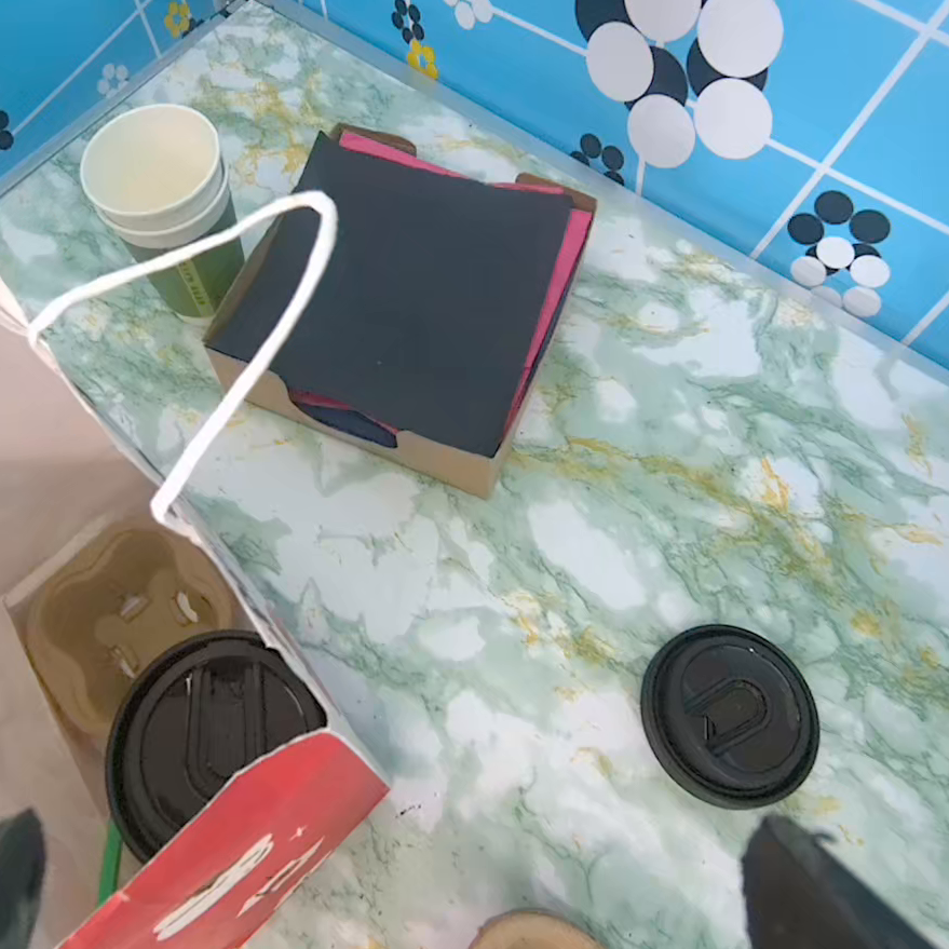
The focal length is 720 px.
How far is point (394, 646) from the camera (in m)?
0.44
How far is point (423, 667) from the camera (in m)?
0.43
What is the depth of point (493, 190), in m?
0.53
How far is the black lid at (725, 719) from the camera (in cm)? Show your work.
Real size ~ 9.1 cm
Endpoints: (657, 758), (802, 676)
Size in pixels = sqrt((802 - 657)**2 + (758 - 676)**2) = 167 px
Depth = focal length * real size / size in pixels = 720 * 9.1 / 167 = 39.2 cm
